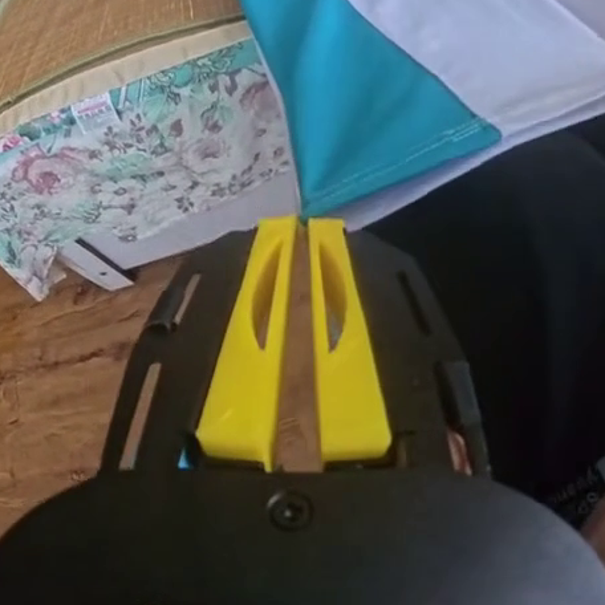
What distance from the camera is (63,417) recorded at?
766 mm

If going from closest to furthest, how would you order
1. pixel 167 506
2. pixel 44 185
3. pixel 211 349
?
pixel 167 506 → pixel 211 349 → pixel 44 185

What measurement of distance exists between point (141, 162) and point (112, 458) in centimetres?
45.4

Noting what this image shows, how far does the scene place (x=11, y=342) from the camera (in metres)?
0.83

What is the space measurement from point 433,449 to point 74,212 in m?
0.56

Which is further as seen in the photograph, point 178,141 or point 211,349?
point 178,141

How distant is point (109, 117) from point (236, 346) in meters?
0.41

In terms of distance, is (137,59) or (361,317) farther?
(137,59)

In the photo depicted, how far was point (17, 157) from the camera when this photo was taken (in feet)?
1.16

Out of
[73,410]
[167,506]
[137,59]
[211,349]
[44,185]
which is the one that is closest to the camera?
[167,506]

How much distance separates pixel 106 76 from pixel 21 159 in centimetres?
15.4

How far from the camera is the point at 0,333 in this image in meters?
0.84

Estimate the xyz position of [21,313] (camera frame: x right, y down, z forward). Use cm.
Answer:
(-74.7, 6.9, 84.8)

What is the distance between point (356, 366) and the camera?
0.08 m

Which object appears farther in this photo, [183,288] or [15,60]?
[15,60]

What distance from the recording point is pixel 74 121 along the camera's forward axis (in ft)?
1.14

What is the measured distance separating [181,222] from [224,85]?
0.28 m

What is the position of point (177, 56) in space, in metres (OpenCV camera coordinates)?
(-0.138, -0.257, 0.327)

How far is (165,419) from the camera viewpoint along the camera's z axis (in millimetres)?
69

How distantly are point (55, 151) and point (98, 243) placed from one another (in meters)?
0.31

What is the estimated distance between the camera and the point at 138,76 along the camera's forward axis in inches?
13.07

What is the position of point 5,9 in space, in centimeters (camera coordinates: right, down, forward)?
(-63.6, -55.8, 46.0)

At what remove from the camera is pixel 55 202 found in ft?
1.46
